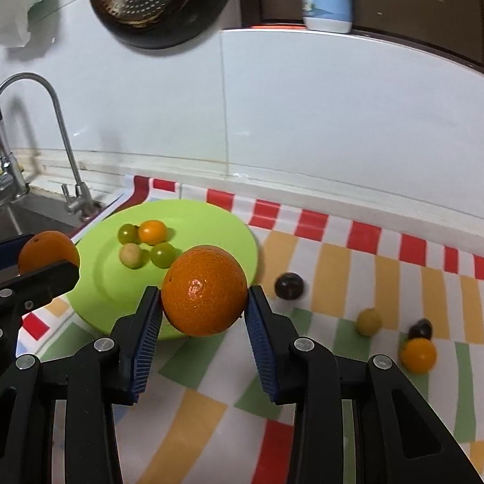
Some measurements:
Q: Is the dark round fruit at pixel column 288, row 285 thinner than 13 mm across? Yes or no?
A: No.
Q: When the dark round fruit at pixel column 288, row 285 is the comparison point, does the small orange fruit at pixel column 205, row 287 sit closer to the camera or farther from it?
A: Closer.
Q: Would the small orange fruit at pixel column 205, row 287 be narrow enough to fit between fingers spread 20 mm apart? Yes or no?
A: No.
Q: In image coordinates, is the dark round fruit at pixel column 288, row 285 located right or left of the green plate at pixel column 109, row 289?
A: Right.
